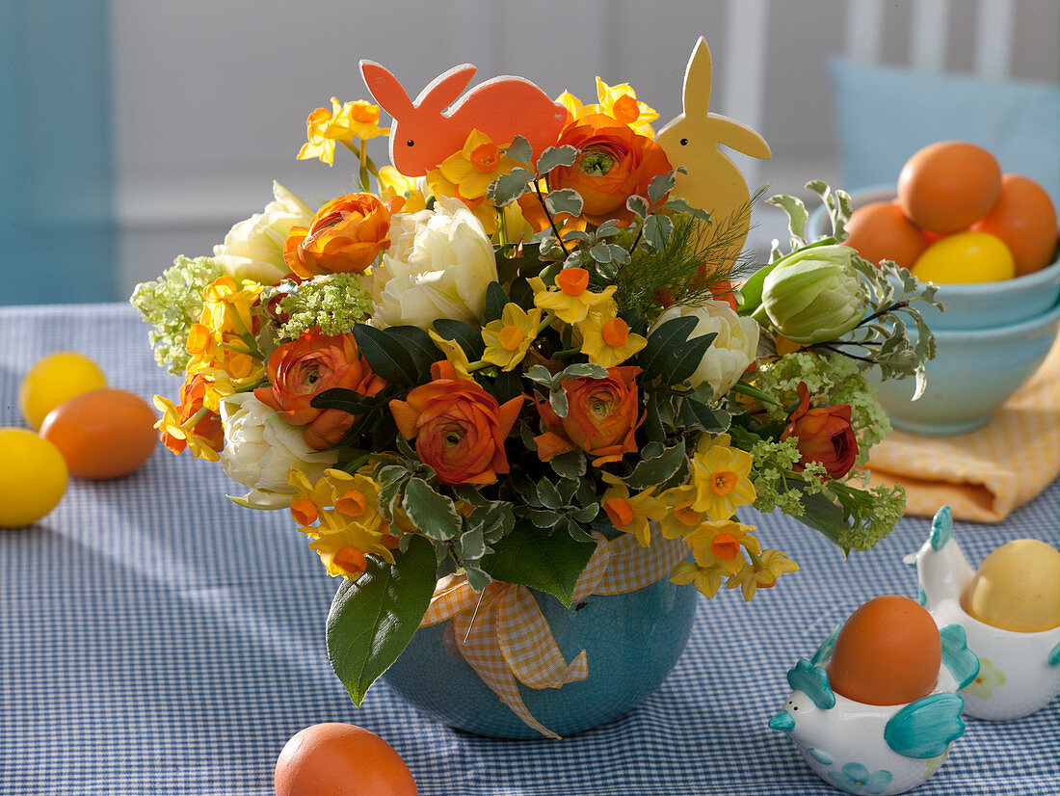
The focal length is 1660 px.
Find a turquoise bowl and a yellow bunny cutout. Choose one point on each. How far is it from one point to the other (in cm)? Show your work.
Turquoise bowl: pixel (572, 707), depth ≈ 68.8 cm
Yellow bunny cutout: pixel (706, 155), depth ≈ 66.5 cm
Gap across the image ≈ 23.2 cm
Depth gap = 68.8 - 66.5 = 2.3 cm
Straight-line distance = sqrt(gap across the image^2 + depth gap^2) = sqrt(23.2^2 + 2.3^2) = 23.3 cm
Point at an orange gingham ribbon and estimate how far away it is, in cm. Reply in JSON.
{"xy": [526, 627], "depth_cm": 65.0}
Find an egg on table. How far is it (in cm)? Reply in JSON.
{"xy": [102, 433], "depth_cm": 90.1}
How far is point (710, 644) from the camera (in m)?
0.782
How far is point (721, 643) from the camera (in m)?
0.782
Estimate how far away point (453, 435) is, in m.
0.593
